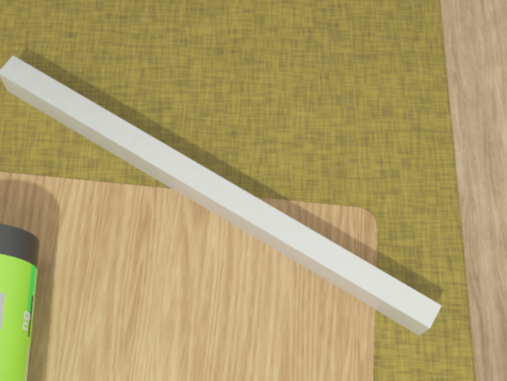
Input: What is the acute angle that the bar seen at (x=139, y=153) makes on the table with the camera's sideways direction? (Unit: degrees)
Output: 31
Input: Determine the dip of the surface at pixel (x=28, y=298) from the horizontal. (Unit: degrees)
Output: 83
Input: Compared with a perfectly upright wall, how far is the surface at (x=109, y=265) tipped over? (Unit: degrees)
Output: 90
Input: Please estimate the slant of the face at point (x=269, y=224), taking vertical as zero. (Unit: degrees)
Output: 90
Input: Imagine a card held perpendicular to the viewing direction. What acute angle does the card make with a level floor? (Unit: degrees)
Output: 21
